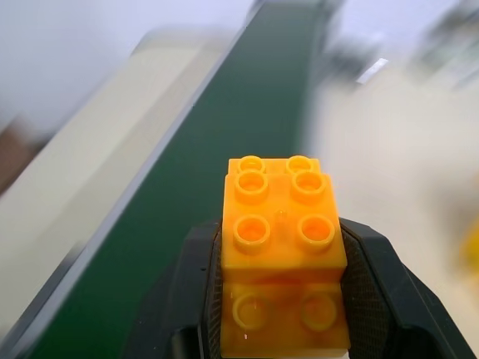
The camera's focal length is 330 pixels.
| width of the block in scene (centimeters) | 3.0 |
